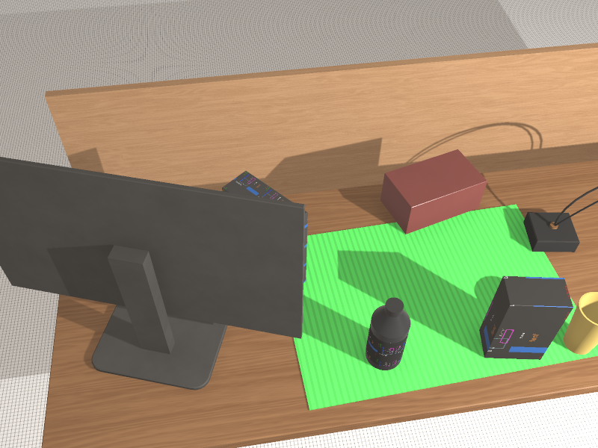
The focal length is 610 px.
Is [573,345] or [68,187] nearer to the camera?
[68,187]

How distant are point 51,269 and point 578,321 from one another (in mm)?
902

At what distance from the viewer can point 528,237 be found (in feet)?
4.241

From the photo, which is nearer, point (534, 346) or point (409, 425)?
point (534, 346)

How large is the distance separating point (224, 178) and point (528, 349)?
836 millimetres

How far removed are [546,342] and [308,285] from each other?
44.6 centimetres

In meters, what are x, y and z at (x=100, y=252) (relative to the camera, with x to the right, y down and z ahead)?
(-0.307, 0.043, 0.947)

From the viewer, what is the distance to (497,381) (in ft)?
3.555

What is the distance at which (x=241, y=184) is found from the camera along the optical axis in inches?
43.60

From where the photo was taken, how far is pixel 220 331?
1.136 m

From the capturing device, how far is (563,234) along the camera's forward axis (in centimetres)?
126.0

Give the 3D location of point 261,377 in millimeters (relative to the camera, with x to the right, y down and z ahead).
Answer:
(-67, 273, 1086)

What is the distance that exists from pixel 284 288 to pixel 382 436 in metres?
0.941

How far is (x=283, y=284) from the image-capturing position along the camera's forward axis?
2.988 ft

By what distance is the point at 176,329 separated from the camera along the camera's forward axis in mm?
1137

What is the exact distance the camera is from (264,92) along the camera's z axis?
54.24 inches

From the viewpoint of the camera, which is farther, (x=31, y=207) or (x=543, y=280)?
(x=543, y=280)

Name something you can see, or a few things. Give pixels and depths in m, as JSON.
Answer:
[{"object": "monitor", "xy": [155, 263], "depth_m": 0.939}, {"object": "box", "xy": [525, 317], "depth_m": 1.006}, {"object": "bottle", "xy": [387, 335], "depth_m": 1.009}, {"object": "cup", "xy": [583, 328], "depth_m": 1.056}]
